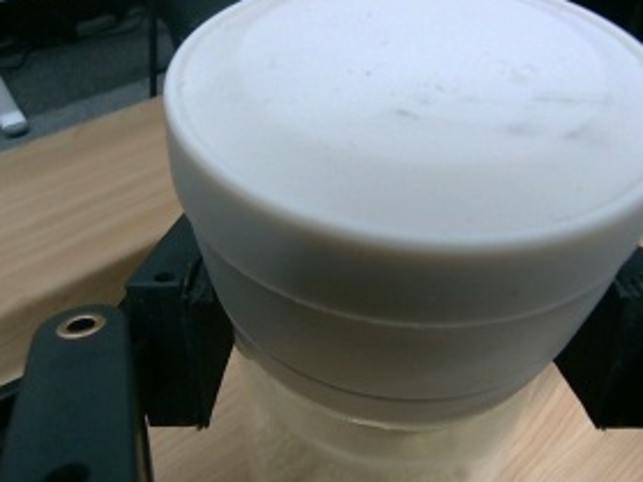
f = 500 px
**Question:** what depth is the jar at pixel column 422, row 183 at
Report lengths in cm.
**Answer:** Relative to the camera, the jar at pixel column 422, row 183 sits at a depth of 5.4 cm.

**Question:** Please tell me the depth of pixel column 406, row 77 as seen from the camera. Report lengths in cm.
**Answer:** In this image, the depth of pixel column 406, row 77 is roughly 6.7 cm.

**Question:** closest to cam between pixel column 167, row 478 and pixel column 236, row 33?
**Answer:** Between pixel column 167, row 478 and pixel column 236, row 33, the one that comes first in depth is pixel column 236, row 33.

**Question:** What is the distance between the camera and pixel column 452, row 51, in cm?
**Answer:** The estimated depth of pixel column 452, row 51 from the camera is 7.1 cm.

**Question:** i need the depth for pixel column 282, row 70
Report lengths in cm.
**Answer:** Relative to the camera, pixel column 282, row 70 sits at a depth of 6.8 cm.

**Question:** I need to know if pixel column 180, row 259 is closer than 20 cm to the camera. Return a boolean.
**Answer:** true

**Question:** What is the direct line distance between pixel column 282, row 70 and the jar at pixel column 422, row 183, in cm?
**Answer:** The actual distance between pixel column 282, row 70 and the jar at pixel column 422, row 183 is close to 2.7 cm.

